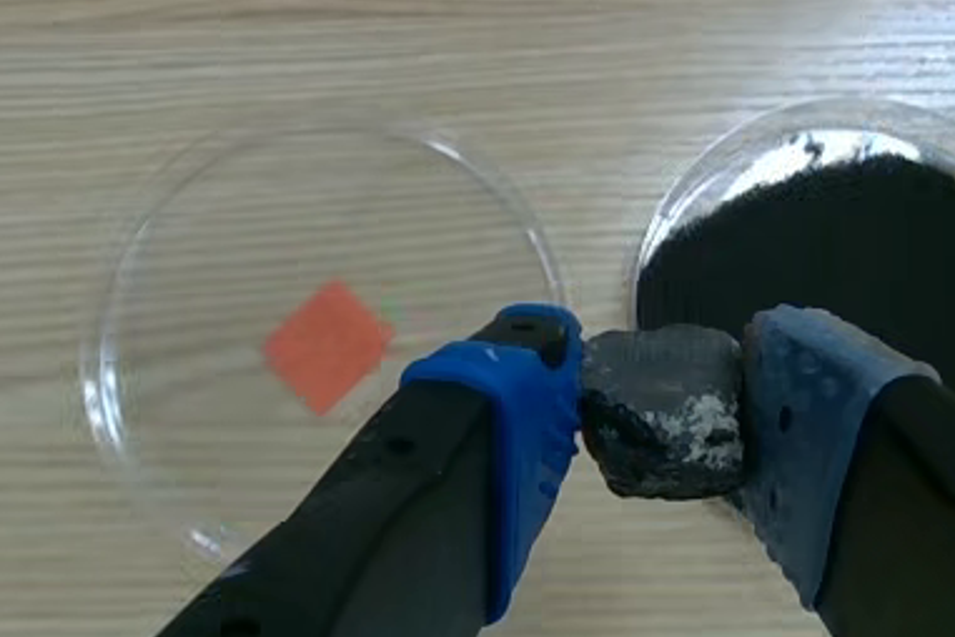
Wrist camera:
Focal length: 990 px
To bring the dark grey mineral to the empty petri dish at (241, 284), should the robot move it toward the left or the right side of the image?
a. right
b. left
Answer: b. left
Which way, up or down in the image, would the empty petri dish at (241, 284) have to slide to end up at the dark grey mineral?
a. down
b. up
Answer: a. down
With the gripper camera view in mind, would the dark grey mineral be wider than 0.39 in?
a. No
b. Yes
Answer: b. Yes
